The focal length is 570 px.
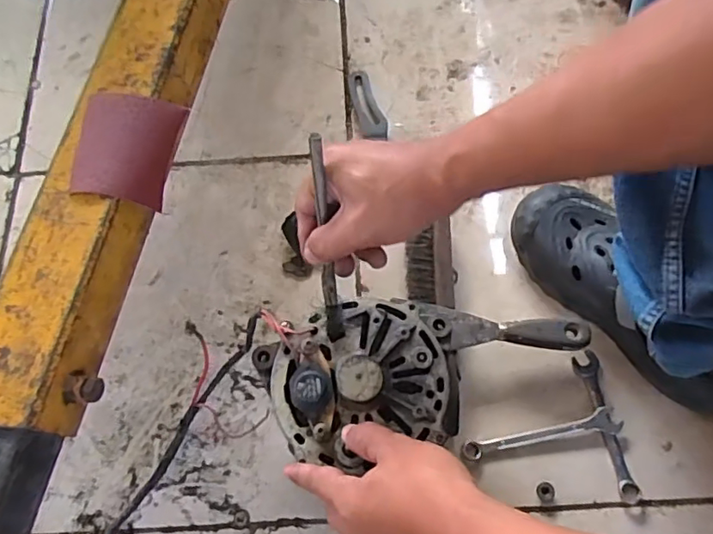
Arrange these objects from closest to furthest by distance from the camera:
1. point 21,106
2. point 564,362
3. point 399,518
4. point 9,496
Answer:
point 399,518, point 9,496, point 564,362, point 21,106

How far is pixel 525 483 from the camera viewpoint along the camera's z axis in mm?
551

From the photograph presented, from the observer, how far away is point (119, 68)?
53.4cm

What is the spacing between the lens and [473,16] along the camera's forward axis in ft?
2.493

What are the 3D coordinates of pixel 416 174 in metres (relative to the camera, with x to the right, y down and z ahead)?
(0.035, -0.055, 0.339)

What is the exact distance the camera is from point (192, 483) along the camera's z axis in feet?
1.841

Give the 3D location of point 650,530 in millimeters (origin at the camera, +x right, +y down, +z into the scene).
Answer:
(273, 245, 531)

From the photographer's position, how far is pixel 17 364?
1.426ft

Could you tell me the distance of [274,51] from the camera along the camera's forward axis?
754 millimetres

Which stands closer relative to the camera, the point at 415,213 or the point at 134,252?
the point at 415,213

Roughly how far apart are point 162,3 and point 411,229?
1.241 feet

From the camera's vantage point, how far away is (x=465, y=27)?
757mm

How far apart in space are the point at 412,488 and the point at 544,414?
11.36 inches

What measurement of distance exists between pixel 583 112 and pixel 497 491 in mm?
402

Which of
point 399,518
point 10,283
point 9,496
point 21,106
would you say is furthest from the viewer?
point 21,106

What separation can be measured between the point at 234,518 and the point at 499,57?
2.033 ft

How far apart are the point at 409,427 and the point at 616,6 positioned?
64.3cm

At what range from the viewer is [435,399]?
17.09 inches

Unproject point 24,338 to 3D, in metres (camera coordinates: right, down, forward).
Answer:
(-0.257, 0.055, 0.442)

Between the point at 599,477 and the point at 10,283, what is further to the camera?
the point at 599,477

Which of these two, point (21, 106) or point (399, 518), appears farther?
point (21, 106)

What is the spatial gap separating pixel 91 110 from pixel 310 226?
266 millimetres

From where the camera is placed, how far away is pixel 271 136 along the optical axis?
703mm
